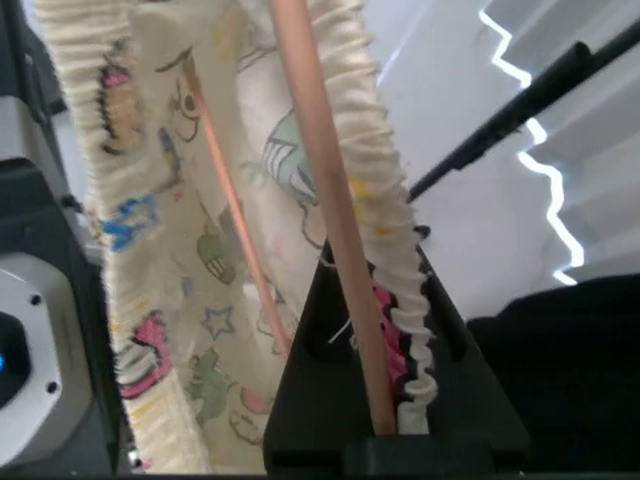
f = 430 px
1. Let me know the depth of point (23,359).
11.9 inches
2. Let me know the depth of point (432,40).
53.7 inches
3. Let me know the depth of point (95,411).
12.1 inches
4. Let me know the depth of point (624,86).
43.7 inches
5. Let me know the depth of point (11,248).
12.9 inches
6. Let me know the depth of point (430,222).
47.6 inches
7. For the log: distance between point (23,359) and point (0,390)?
1.0 inches
